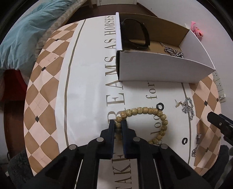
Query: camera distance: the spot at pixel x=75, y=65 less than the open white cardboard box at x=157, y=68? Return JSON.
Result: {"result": false}
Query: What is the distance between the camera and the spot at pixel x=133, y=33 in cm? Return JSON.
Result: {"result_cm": 15.5}
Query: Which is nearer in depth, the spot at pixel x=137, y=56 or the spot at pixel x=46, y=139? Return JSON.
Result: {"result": "spot at pixel x=137, y=56"}
